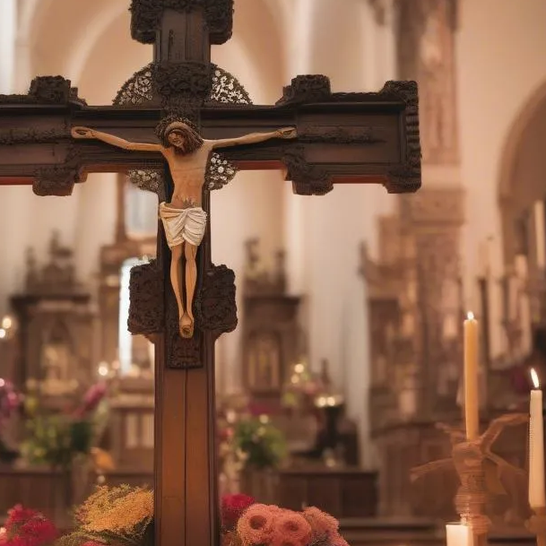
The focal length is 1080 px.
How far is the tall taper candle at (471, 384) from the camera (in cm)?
323.0
